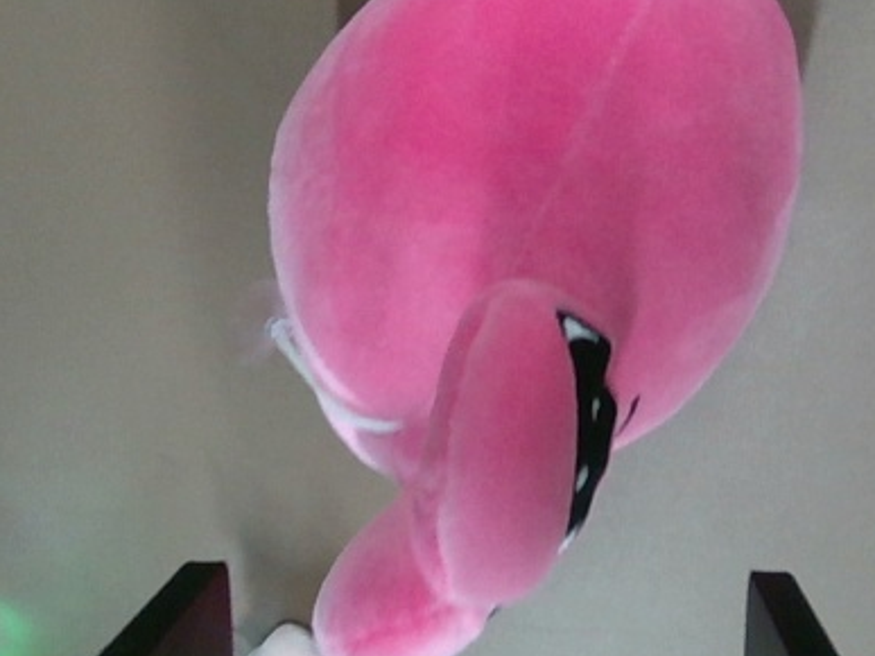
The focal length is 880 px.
In this camera frame, is the toy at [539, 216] above or below where the gripper is pointing, i.e. should it move up or down?
a: down
b: up
-> b
Along the direction of approach, how far does the toy lie ahead of the tips?
a: 0.7 inches
b: 0.4 inches
c: 1.3 inches
d: 2.4 inches
-> c
Please report the left/right offset of the toy from the gripper.
-> 0.4 inches to the right
